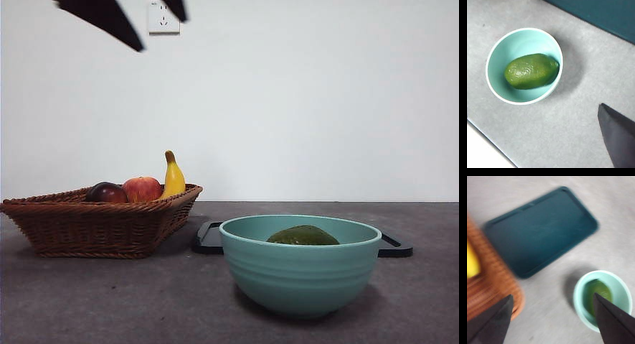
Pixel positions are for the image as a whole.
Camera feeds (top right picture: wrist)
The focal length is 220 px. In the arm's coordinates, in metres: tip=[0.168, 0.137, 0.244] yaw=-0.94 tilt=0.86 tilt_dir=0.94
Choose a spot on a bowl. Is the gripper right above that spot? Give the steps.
Bowl: at (494, 54)
Spot straight below the gripper: (582, 141)
Offset right in the image ≈ -0.117 m
Offset up in the image ≈ 0.126 m
Image right, in the arm's axes = (cos(yaw), sin(yaw)) = (cos(-0.94), sin(-0.94)) = (0.590, -0.808)
Image up, in the arm's axes = (-sin(yaw), cos(yaw)) = (0.808, 0.590)
Move = offset right × image right + offset up × image up = -0.117 × (0.590, -0.808) + 0.126 × (0.808, 0.590) = (0.033, 0.169) m
Goal = tip + move = (0.168, 0.137) + (0.033, 0.169) = (0.201, 0.306) m
Length of the move = √(0.033² + 0.169²) = 0.172 m
Lined up (within 0.02 m)? 0.172 ≥ 0.02, so no
